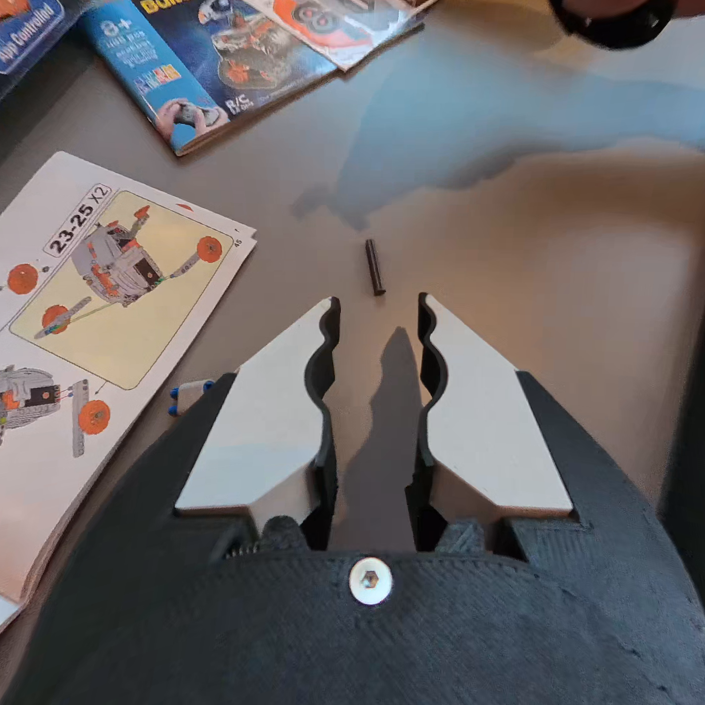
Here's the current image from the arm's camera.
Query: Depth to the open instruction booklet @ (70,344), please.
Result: roughly 0.181 metres
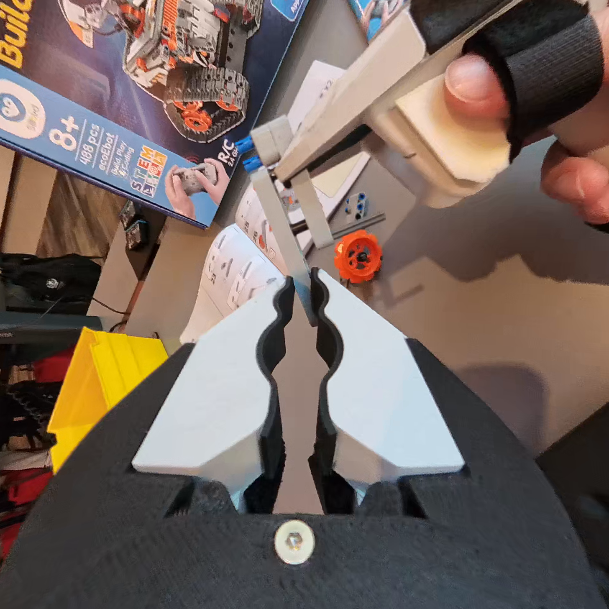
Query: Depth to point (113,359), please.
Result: roughly 0.419 metres
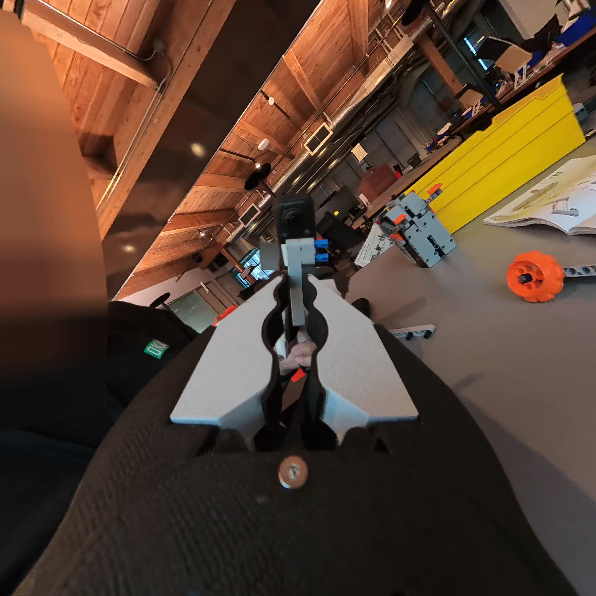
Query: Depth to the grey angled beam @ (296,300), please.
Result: roughly 0.150 metres
